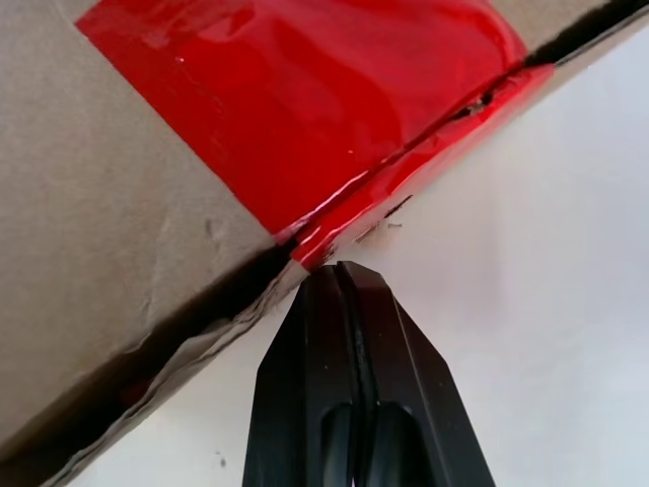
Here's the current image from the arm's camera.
Pixel (106,91) lies at roughly 0.070 m from the camera.
Measured from the camera, pixel (85,293) is 0.063 m away.
From the lens, pixel (226,150) is about 0.069 m away.
